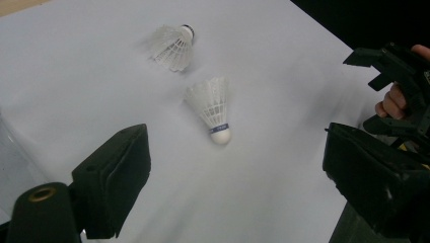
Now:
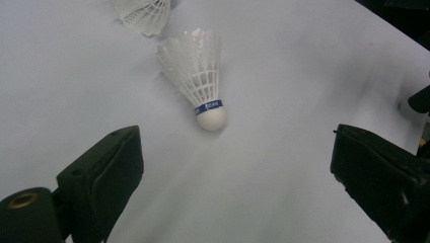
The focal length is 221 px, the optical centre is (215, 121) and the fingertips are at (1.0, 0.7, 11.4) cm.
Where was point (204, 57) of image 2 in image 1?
[217, 95]
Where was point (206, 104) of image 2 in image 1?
[218, 127]
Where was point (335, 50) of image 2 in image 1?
[315, 79]
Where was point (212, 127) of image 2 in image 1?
[221, 141]
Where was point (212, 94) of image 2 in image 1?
[222, 120]
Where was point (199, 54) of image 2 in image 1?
[214, 94]
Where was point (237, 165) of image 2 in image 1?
[238, 168]
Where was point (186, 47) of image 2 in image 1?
[206, 89]
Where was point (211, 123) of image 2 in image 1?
[220, 138]
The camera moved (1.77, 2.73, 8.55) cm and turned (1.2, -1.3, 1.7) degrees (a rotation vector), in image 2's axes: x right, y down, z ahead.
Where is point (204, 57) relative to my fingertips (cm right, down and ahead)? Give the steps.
In image 1: (217, 95)
Lens distortion: small
Corrected for the turn = (217, 95) rotated by (-1.2, 1.3, -1.7) degrees = (221, 100)
Disparity in y = 100 - 57 = 43 px
Pixels from centre = 100 - 121 = -21 px
Depth = (focal length · move down - pixels from centre · move ahead) / disparity = (221 · 2.73 - (-21) · 8.55) / 43 = (603.33 - (-179.55)) / 43 = 782.88 / 43 = 18.2 cm
Right of the camera = (x - centre x) · depth / focal length = (204 - 215) · 18.2 / 221 = -0.9 cm
Down from the camera = (y - centre y) · depth / focal length = (57 - 121) · 18.2 / 221 = -5.3 cm
From the fingertips = (right, down, depth) - fingertips = (-0.9, -5.3, 18.2) - (1.0, 0.7, 11.4) = (-1.9, -6.0, 6.8) cm
Between the fingers? no
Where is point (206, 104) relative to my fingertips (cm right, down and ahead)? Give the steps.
In image 1: (218, 127)
Lens distortion: small
Corrected for the turn = (218, 127) rotated by (-1.2, 1.3, -1.7) degrees = (223, 131)
Disparity in y = 131 - 104 = 27 px
Pixels from centre = 131 - 121 = 10 px
Depth = (focal length · move down - pixels from centre · move ahead) / disparity = (221 · 2.73 - 10 · 8.55) / 27 = (603.33 - 85.5) / 27 = 517.83 / 27 = 19.2 cm
Right of the camera = (x - centre x) · depth / focal length = (206 - 215) · 19.2 / 221 = -0.8 cm
Down from the camera = (y - centre y) · depth / focal length = (104 - 121) · 19.2 / 221 = -1.5 cm
From the fingertips = (right, down, depth) - fingertips = (-0.8, -1.5, 19.2) - (1.0, 0.7, 11.4) = (-1.8, -2.2, 7.8) cm
Between the fingers? no
